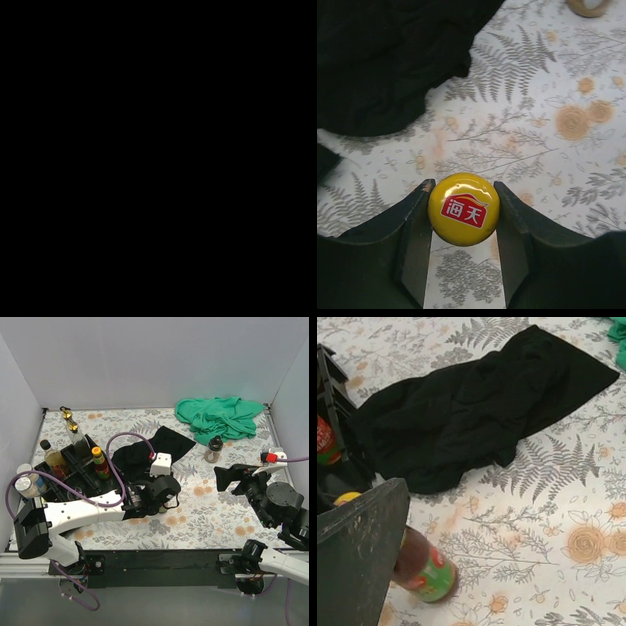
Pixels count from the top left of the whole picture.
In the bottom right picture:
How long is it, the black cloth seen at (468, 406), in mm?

Maybe 360 millimeters.

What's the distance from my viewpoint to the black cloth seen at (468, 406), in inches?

The depth is 20.8 inches.

